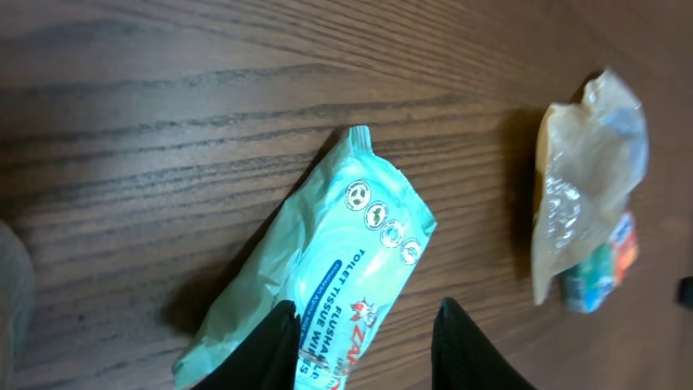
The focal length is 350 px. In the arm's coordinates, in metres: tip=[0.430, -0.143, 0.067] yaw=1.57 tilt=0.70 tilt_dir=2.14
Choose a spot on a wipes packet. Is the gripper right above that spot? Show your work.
Wipes packet: at (336, 256)
Going straight down, the gripper lands at: (263, 267)
Gap right in the picture ≈ 0.032 m
Gap up in the picture ≈ 0.000 m
Picture right, in the arm's axes = (cos(yaw), sin(yaw)) = (cos(1.57), sin(1.57)) = (0.001, 1.000)
Picture up, in the arm's axes = (-sin(yaw), cos(yaw)) = (-1.000, 0.001)
Move = gap right · picture right + gap up · picture up = 0.032 · (0.001, 1.000) + 0.000 · (-1.000, 0.001) = (0.000, 0.032) m
Target = tip + move = (0.430, -0.143) + (0.000, 0.032) = (0.430, -0.111) m
Distance to move = √(0.000² + 0.032²) = 0.032 m
Lined up (within 0.02 m)? 0.032 ≥ 0.02, so no
